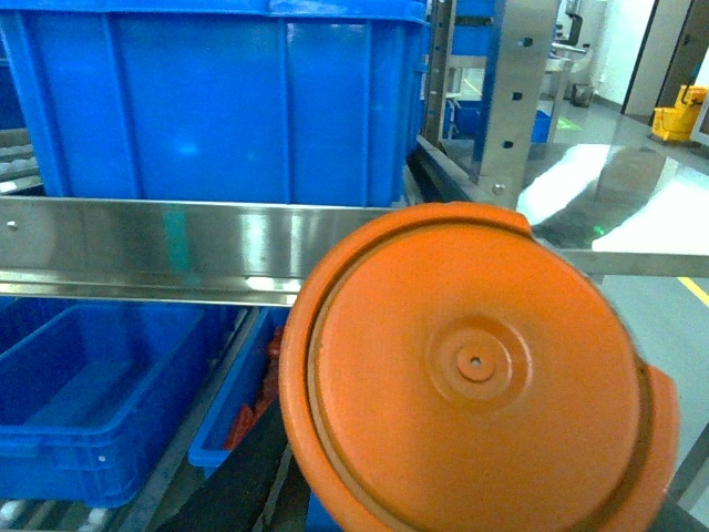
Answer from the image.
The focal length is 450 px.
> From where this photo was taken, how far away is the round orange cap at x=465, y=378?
6.6 cm
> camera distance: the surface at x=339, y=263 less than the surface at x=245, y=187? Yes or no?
Yes
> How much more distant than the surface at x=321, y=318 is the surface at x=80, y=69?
27.9 cm
